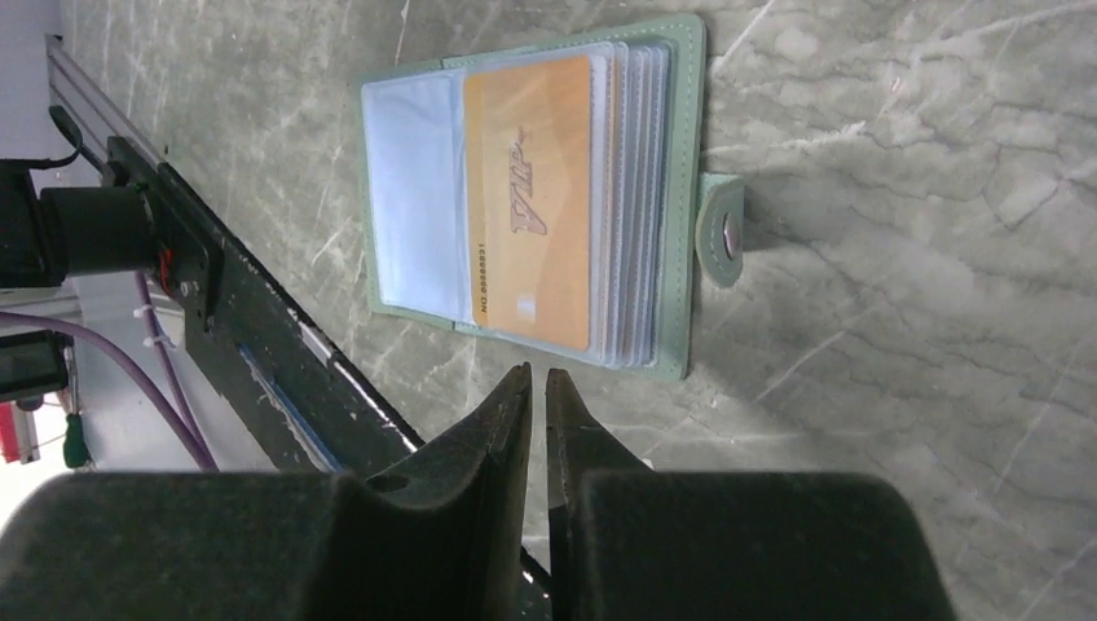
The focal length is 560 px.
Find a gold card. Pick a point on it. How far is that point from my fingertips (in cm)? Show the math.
Where the fingertips would meet: pixel (536, 378), depth ≈ 14.9 cm
Gold card: pixel (527, 102), depth ≈ 17.0 cm
Forward = object depth - fingertip depth = 17.0 - 14.9 = 2.1 cm
Right of the fingertips ≈ -0.4 cm
Down from the fingertips ≈ -8.1 cm
Distance = √(forward² + right² + down²) = √(2.1² + (-0.4)² + (-8.1)²) = 8.4 cm
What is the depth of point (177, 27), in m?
0.36
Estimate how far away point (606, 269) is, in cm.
16.5
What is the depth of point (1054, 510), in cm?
12.1
